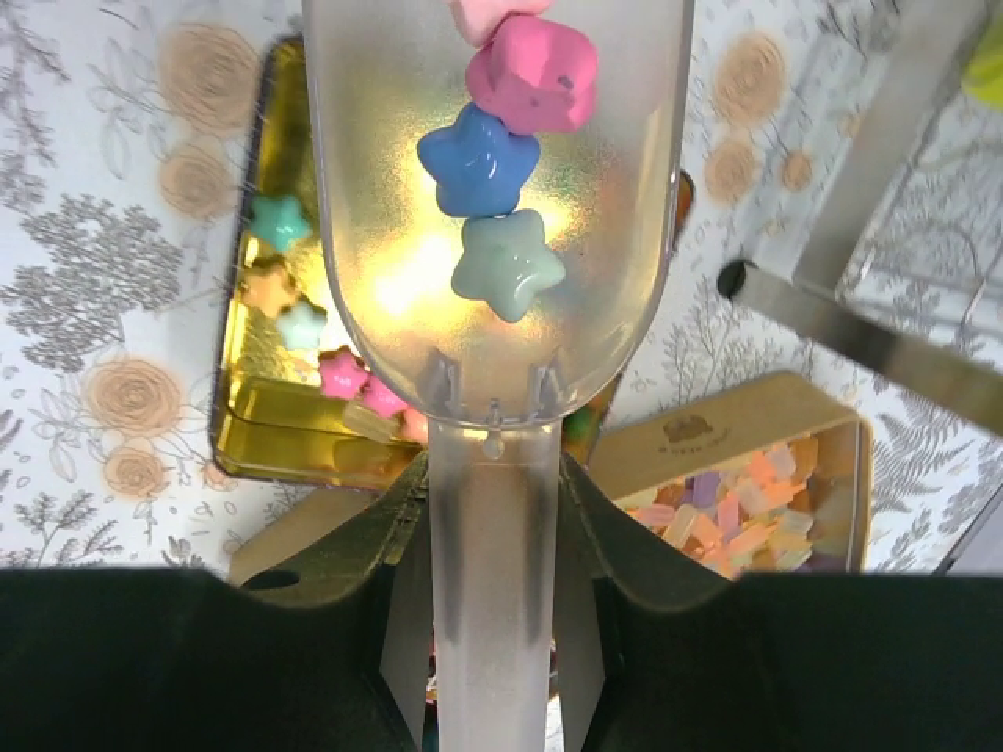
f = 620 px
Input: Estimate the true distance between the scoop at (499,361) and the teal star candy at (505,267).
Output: 1.6 cm.
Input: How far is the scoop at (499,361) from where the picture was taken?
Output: 10.3 cm.
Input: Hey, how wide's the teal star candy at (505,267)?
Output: 1.6 cm.
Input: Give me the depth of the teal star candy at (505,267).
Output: 9.5 cm.
